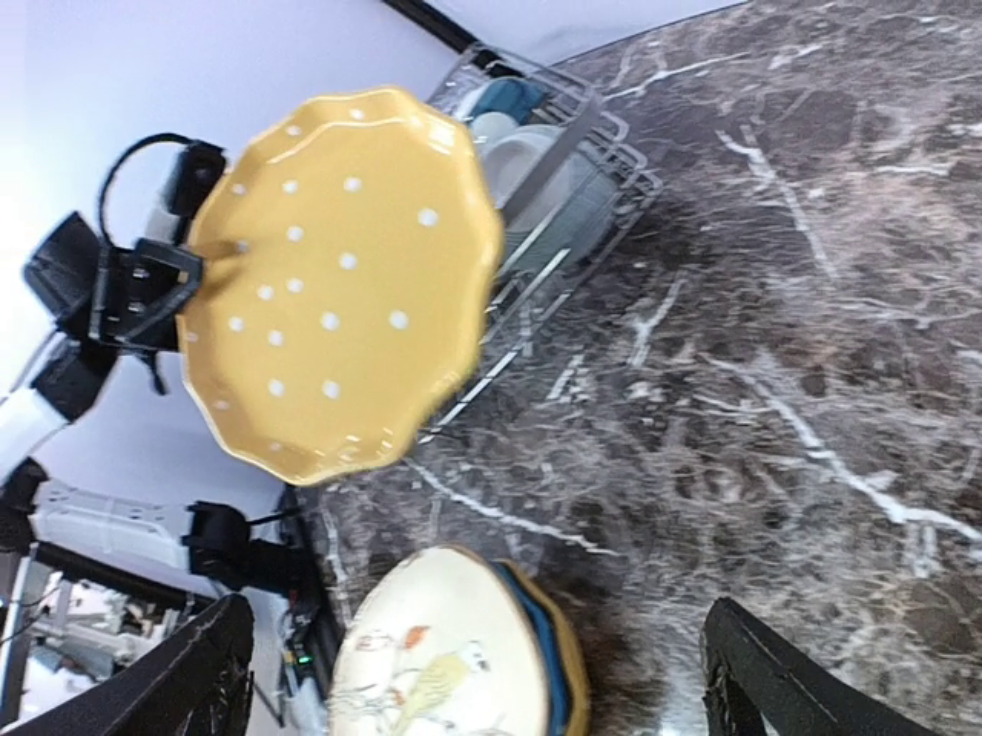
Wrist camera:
In this shot, the vertical image direction of the yellow plate @ <349, 236> with respect to the cream bird plate @ <438, 660> is up.
The yellow plate @ <349, 236> is the target; the vertical direction the blue plate @ <540, 620> needs to travel in the image is up.
With respect to the cream bird plate @ <438, 660>, the fingertips show up on the right side of the frame.
Horizontally in the image, the yellow plate @ <349, 236> is, relative to the blue plate @ <540, 620>, to the left.
